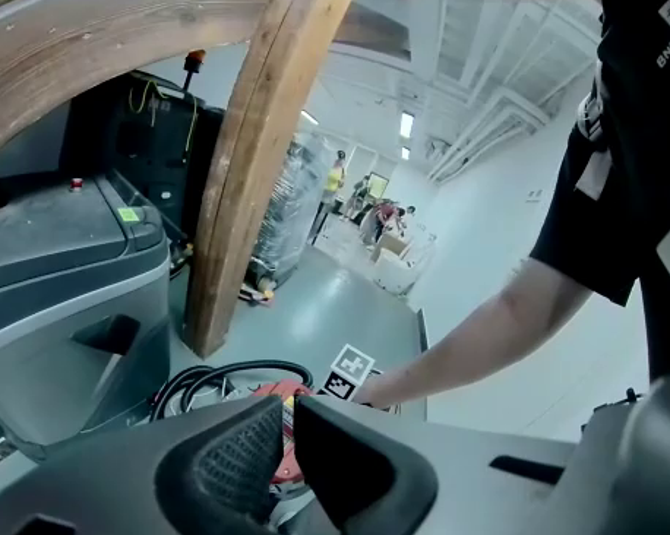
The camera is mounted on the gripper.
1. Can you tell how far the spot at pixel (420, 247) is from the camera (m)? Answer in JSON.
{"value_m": 3.84}
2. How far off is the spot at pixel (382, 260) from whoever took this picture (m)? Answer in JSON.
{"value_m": 3.66}
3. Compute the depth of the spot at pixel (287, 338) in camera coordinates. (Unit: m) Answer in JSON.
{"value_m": 1.30}
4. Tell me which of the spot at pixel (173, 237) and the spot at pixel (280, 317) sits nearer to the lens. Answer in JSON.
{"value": "spot at pixel (173, 237)"}
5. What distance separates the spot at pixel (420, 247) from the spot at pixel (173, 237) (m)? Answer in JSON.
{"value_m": 3.85}
